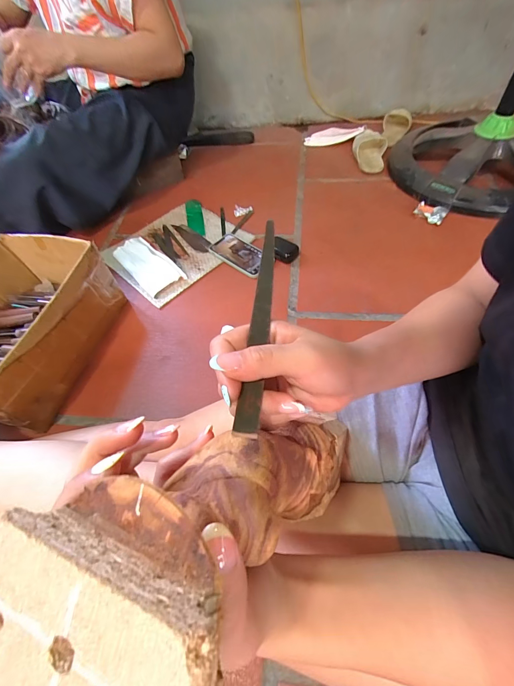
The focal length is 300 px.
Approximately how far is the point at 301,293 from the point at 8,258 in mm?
631

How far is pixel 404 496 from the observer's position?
1.035ft

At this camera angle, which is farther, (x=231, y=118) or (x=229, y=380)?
(x=231, y=118)

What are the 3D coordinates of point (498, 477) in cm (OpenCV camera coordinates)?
(20.3, 11.3, 25.4)

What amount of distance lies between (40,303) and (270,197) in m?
0.733

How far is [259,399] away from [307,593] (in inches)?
4.52

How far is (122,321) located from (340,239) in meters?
0.554

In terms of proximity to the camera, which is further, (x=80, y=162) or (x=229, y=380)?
(x=80, y=162)

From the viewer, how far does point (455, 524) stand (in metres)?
0.283

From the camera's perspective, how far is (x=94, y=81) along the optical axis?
735 mm

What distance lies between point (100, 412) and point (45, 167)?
563mm

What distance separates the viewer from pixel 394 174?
2.850 feet

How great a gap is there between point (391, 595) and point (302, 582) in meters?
0.060

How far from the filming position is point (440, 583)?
20.2 cm

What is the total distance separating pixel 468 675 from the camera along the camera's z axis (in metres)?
0.178

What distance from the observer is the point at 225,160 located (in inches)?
40.22

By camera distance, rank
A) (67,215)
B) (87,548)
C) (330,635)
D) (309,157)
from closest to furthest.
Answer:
(87,548) < (330,635) < (67,215) < (309,157)

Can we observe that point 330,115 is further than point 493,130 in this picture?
Yes

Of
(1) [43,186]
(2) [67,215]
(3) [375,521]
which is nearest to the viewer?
(3) [375,521]

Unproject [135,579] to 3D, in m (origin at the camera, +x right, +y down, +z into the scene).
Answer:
(-0.034, 0.067, 0.085)

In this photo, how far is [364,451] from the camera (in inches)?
13.66

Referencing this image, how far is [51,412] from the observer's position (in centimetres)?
52.4

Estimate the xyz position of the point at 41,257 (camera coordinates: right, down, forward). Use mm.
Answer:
(-456, -182, 639)
